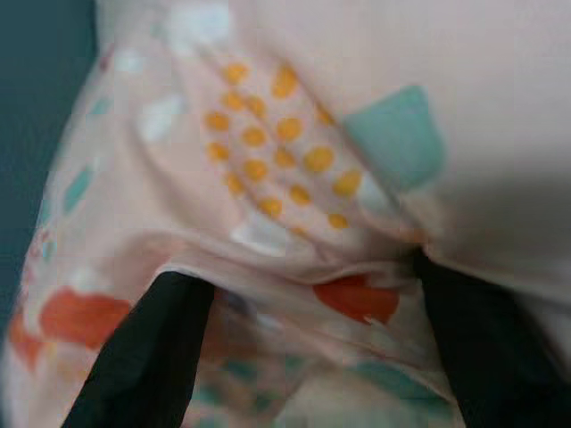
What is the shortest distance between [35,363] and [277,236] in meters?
0.086

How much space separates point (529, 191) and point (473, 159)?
0.012 metres

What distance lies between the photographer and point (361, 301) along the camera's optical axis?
9.0 centimetres

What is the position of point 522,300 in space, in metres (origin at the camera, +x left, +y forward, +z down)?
(-0.046, 0.071, 0.017)

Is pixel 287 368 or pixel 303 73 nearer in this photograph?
pixel 303 73

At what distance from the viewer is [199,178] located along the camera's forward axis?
92 mm

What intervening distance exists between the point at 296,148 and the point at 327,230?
0.79 inches

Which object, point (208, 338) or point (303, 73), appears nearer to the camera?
point (303, 73)

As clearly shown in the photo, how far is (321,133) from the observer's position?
0.080 meters

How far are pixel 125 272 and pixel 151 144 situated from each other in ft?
0.115

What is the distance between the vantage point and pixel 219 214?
8.9 cm

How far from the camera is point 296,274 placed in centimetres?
8.7

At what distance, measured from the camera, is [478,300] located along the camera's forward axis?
69mm

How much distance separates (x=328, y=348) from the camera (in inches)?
3.63

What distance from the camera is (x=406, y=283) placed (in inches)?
3.59

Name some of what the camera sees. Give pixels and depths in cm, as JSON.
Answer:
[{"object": "pink patterned fabric", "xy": [267, 152], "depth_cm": 8.8}]

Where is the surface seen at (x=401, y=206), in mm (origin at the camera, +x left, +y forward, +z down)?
(-24, 77, -1)
